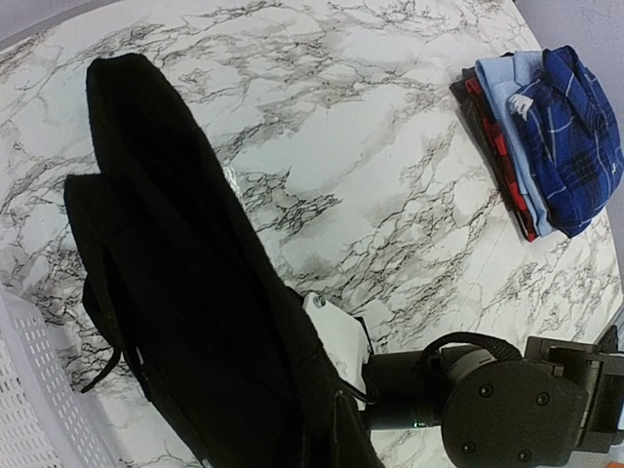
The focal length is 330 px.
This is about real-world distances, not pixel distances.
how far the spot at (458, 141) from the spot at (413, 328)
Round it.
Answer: Straight line: 23 centimeters.
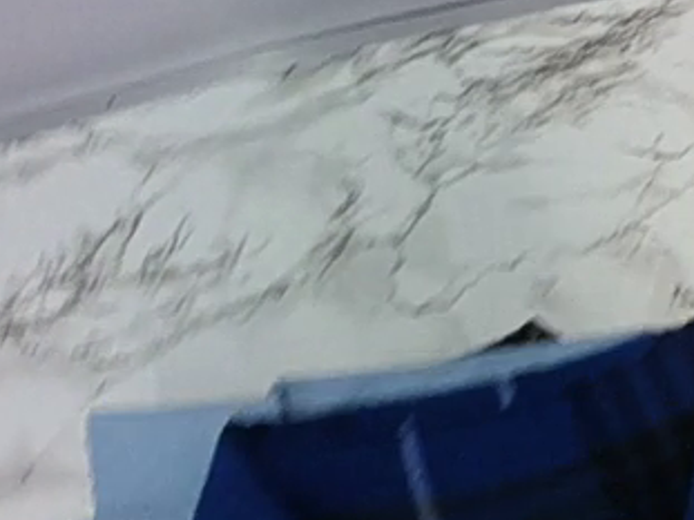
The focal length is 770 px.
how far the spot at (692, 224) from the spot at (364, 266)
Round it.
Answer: Straight line: 14 centimeters.
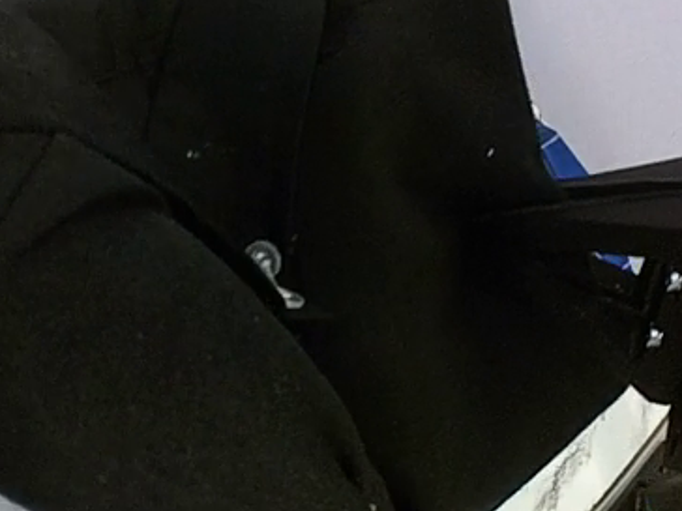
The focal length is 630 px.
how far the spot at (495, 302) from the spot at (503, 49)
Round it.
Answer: Straight line: 8 centimeters.
